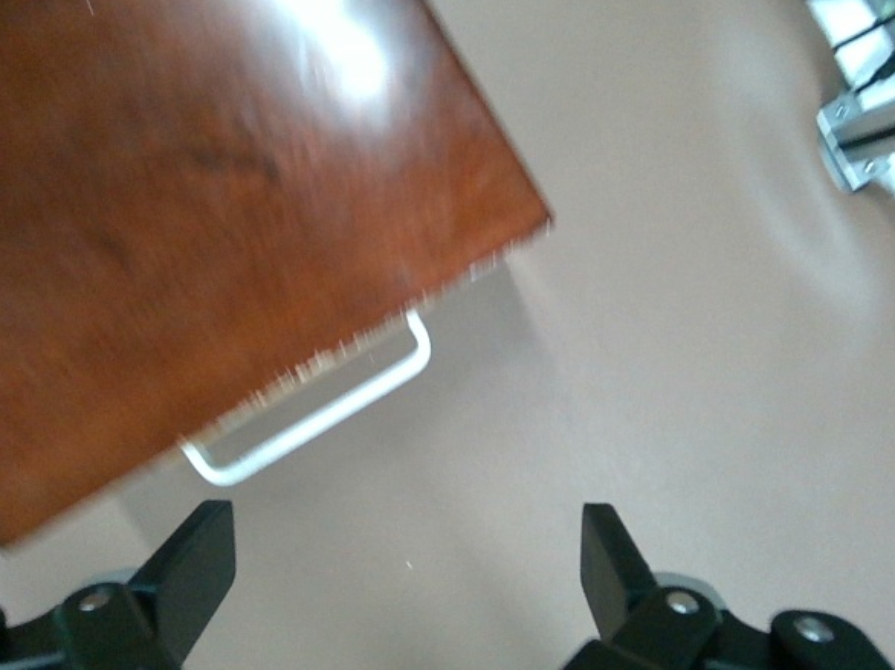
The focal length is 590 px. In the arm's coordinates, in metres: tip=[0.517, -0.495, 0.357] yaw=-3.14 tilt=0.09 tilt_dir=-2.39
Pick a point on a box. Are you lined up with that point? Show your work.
Box: pixel (211, 197)
Where the gripper would land: (406, 371)
Gap right in the image: about -0.099 m
Gap up in the image: about 0.119 m
Image right, in the arm's axes = (cos(yaw), sin(yaw)) = (cos(-3.14), sin(-3.14)) = (-1.000, -0.002)
Image up, in the arm's axes = (-sin(yaw), cos(yaw)) = (0.002, -1.000)
Move = gap right * image right + gap up * image up = -0.099 * (-1.000, -0.002) + 0.119 * (0.002, -1.000) = (0.099, -0.119) m
Target = tip + move = (0.517, -0.495) + (0.099, -0.119) = (0.616, -0.614) m
Length of the move = sqrt(0.099^2 + (-0.119)^2) = 0.155 m
Lined up (within 0.02 m)? 0.155 >= 0.02, so no
